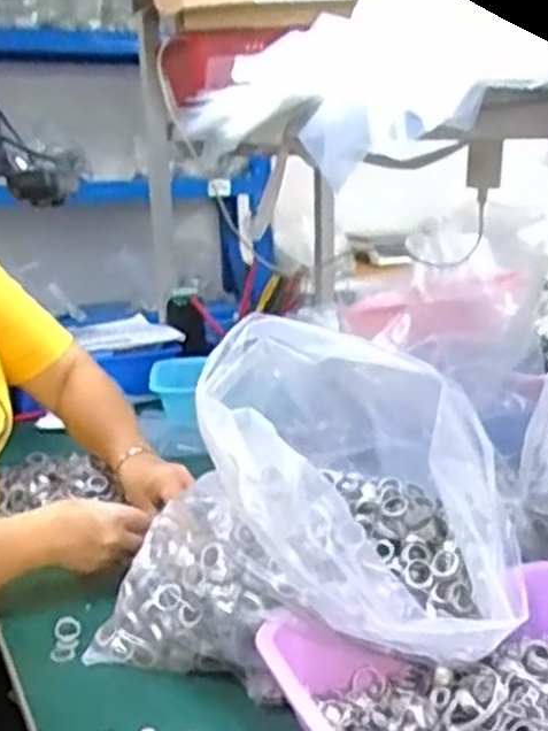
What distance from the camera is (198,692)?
0.691 metres

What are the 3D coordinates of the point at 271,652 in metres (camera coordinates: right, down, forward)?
(-0.002, 0.205, 0.609)

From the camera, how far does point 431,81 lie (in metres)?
1.031

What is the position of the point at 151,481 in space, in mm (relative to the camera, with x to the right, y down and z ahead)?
(-133, 125, 945)

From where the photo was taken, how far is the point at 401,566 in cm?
69.3

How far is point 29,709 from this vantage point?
671 millimetres

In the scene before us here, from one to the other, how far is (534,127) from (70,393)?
643 mm

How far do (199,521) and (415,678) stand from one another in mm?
224

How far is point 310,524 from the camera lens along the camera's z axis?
0.602 meters

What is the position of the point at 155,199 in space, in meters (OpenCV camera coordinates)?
(-0.210, -0.294, 1.611)

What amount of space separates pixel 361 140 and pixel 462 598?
493 mm

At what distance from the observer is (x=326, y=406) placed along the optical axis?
1197 mm

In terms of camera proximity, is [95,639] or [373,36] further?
[373,36]

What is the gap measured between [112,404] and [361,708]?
600mm

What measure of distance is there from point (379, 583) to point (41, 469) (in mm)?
570

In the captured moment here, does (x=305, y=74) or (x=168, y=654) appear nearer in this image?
(x=168, y=654)

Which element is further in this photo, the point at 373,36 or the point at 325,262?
the point at 325,262

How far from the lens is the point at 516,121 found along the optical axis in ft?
2.491

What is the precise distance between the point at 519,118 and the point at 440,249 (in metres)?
0.817

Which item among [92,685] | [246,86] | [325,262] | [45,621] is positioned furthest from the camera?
[325,262]

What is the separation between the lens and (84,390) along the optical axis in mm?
1111

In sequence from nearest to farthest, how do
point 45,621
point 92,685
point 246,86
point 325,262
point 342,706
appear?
point 342,706 < point 92,685 < point 45,621 < point 246,86 < point 325,262

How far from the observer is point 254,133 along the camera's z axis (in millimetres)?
1130
